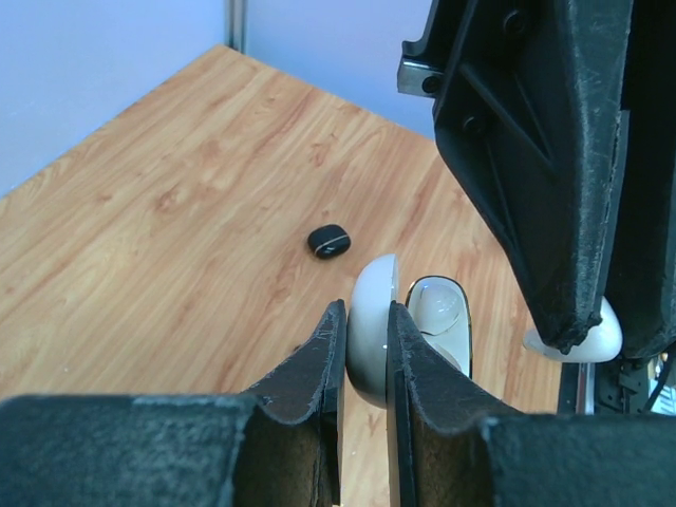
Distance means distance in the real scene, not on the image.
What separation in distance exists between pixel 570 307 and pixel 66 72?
65.0cm

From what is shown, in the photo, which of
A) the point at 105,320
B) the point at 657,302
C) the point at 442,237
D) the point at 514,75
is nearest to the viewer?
the point at 657,302

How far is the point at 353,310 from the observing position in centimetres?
14.1

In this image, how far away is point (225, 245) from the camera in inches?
22.95

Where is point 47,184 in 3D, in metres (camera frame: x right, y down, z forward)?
(-0.357, -0.085, 0.587)

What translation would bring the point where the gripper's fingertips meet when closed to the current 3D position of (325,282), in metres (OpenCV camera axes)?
(-0.024, 0.018, 0.429)

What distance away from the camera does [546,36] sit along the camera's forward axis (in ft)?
0.347

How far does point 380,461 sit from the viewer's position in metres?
0.461

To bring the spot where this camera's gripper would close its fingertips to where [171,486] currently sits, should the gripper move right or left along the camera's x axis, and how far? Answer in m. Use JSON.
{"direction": "left", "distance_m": 0.021}

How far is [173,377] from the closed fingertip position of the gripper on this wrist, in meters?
0.385

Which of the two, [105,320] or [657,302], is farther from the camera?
[105,320]

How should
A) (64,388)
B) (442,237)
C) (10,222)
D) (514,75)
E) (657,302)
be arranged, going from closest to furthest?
1. (657,302)
2. (514,75)
3. (64,388)
4. (10,222)
5. (442,237)

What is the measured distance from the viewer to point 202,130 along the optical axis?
27.47 inches

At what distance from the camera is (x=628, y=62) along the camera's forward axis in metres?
0.098

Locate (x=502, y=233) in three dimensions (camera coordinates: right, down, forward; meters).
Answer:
(0.042, -0.005, 0.114)

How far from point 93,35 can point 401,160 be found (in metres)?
0.454

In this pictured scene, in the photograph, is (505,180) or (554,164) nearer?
(554,164)

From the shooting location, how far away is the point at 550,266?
0.317 feet

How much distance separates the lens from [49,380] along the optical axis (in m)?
0.452

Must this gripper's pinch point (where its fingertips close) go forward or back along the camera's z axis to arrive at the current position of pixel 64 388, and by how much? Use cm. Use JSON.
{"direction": "forward", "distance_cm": 30.2}

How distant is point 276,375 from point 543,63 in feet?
0.308

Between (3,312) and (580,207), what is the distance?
0.557 metres

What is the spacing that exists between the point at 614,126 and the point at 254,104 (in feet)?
2.404

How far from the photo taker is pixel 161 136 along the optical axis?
672 mm

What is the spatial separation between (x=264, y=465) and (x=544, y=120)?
9.7 cm

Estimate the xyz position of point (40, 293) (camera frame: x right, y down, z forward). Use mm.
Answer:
(-312, 42, 503)

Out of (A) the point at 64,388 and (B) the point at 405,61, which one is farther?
(A) the point at 64,388
